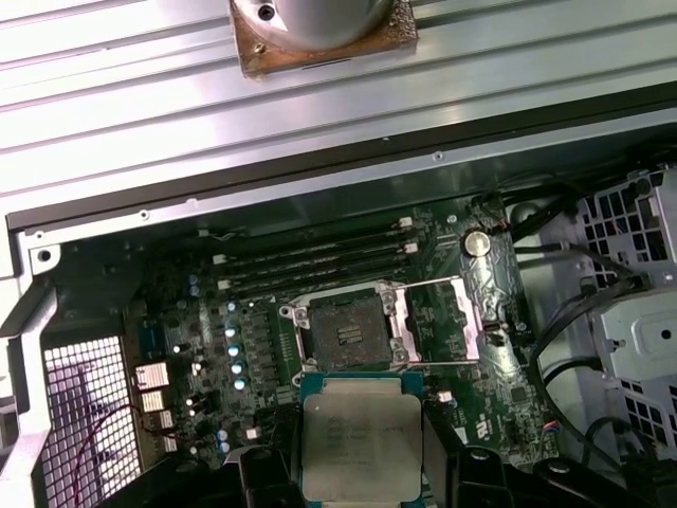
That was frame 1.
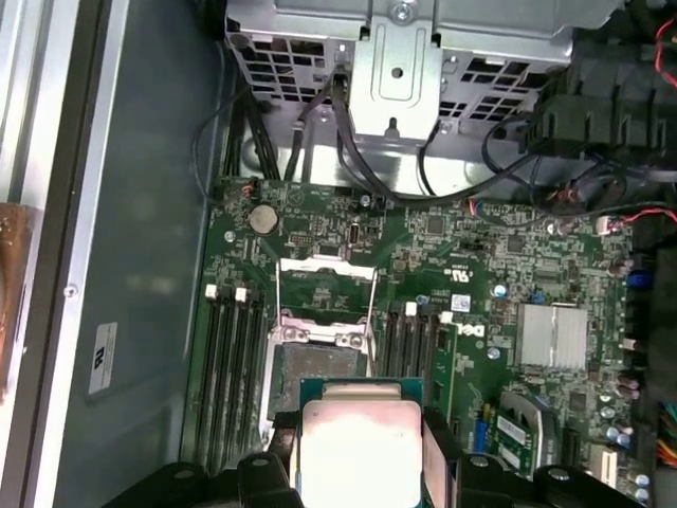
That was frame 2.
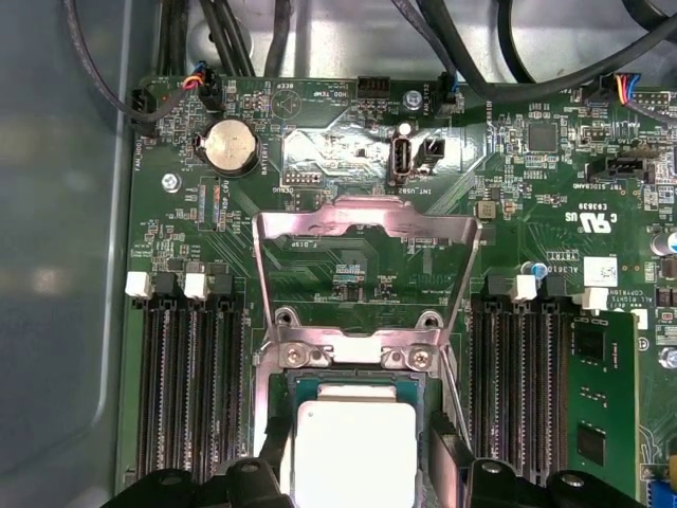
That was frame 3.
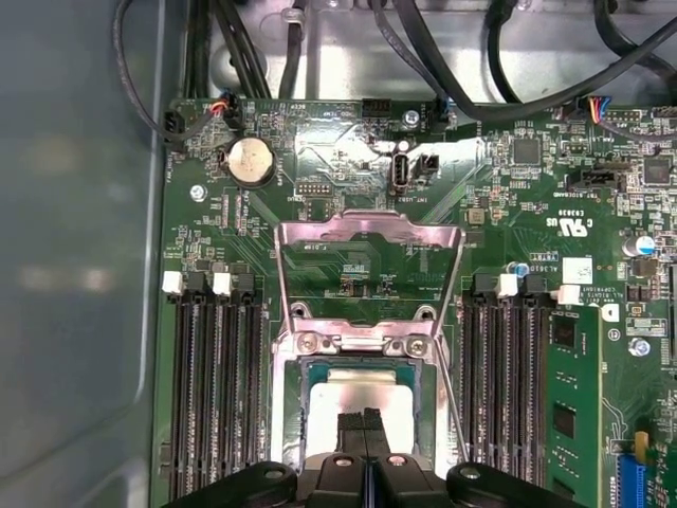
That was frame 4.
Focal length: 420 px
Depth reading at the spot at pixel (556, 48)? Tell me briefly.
Maybe 8 inches.
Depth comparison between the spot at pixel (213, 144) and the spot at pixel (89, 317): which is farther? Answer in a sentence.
My answer is the spot at pixel (213, 144).
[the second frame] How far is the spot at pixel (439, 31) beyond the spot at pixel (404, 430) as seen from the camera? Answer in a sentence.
It's 3 inches farther away.
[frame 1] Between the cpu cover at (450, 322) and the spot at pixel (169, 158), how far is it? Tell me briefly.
approx 11 inches
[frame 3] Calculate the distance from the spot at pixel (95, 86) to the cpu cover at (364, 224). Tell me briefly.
Estimated: 4 inches.
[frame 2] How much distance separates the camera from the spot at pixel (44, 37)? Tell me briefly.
Somewhere near 13 inches.
